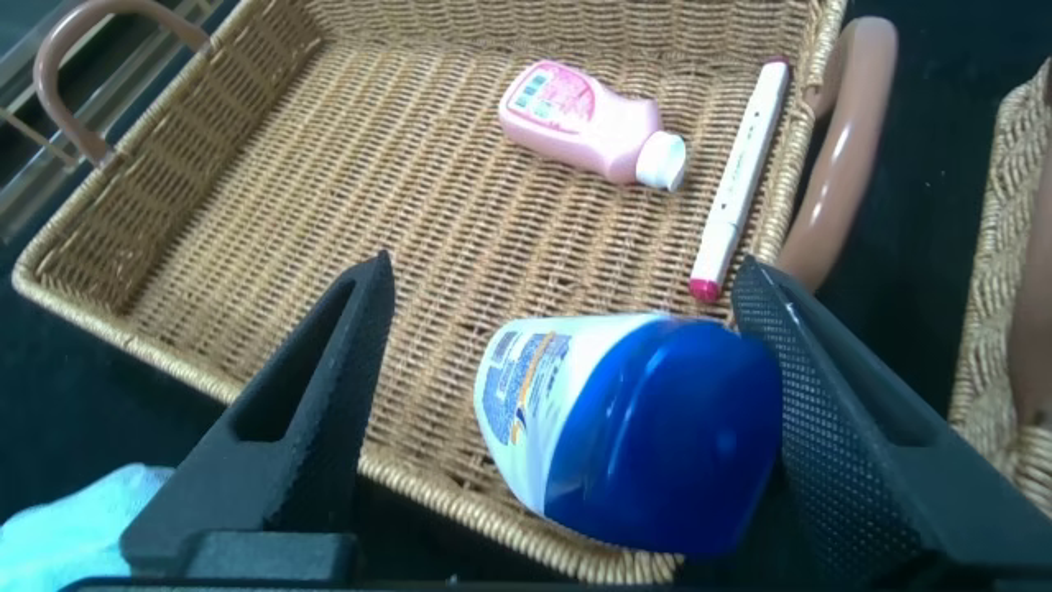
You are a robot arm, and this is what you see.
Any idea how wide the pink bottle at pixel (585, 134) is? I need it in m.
0.043m

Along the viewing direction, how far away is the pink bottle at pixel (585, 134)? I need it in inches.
11.2in

